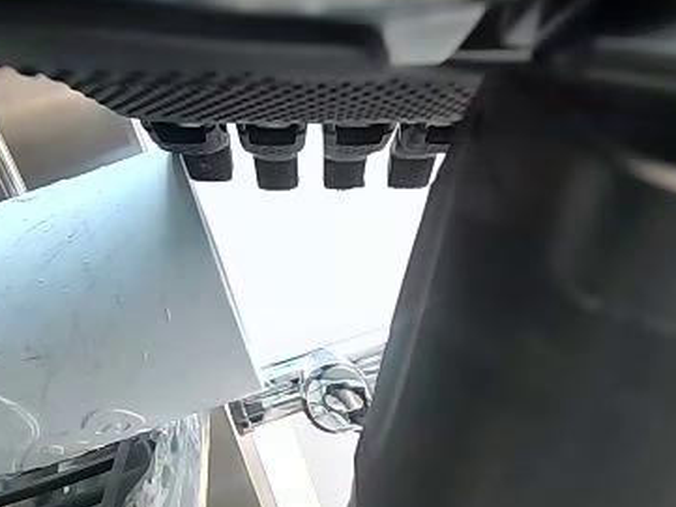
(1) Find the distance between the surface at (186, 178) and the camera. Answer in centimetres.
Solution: 12.3 centimetres
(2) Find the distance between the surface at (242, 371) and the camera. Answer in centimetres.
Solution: 13.9 centimetres
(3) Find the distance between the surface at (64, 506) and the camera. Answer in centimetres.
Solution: 19.0 centimetres
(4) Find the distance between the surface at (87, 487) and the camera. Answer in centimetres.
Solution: 19.4 centimetres
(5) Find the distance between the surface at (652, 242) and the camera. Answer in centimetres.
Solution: 4.8 centimetres
